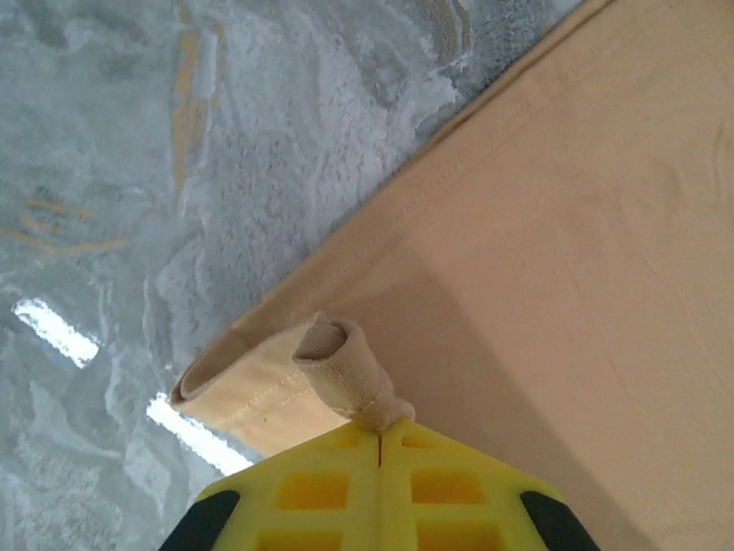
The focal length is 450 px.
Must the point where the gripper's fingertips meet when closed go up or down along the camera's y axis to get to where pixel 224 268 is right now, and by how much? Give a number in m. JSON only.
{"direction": "up", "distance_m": 0.038}

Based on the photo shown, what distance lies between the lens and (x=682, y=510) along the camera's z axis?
24.2 centimetres

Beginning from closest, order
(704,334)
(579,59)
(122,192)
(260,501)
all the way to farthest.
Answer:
(260,501) → (122,192) → (579,59) → (704,334)

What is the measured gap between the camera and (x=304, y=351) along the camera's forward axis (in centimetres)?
8.6

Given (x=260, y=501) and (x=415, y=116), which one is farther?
(x=415, y=116)

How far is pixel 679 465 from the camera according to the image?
234 mm

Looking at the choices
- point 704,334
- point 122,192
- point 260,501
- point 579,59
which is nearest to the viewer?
point 260,501

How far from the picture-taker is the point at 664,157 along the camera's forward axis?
18.7 cm

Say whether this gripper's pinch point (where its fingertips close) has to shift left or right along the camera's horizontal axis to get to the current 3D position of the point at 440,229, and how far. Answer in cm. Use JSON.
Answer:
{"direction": "right", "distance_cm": 2.4}

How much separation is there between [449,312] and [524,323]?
3.5cm

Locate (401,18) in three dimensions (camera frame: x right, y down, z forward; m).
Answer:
(0.010, -0.085, 0.148)

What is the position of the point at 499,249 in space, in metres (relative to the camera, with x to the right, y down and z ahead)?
(0.050, -0.010, 0.177)

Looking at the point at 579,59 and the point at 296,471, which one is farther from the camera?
the point at 579,59

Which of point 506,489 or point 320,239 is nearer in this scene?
point 506,489

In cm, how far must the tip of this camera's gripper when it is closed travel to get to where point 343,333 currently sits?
2.6

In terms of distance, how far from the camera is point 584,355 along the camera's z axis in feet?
0.657

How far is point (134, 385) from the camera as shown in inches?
6.00

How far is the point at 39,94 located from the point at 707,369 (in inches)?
11.67

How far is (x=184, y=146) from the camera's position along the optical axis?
140 mm

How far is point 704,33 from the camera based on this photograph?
0.179m

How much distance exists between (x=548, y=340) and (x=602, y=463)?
0.078 m

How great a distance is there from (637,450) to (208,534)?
0.768 ft

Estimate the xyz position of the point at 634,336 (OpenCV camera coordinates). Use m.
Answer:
(0.121, 0.028, 0.206)

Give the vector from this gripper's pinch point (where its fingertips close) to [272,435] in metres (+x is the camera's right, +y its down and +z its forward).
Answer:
(-0.038, 0.024, 0.073)

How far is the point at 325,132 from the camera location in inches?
5.90

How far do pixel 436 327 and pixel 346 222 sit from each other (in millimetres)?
55

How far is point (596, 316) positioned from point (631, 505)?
0.113m
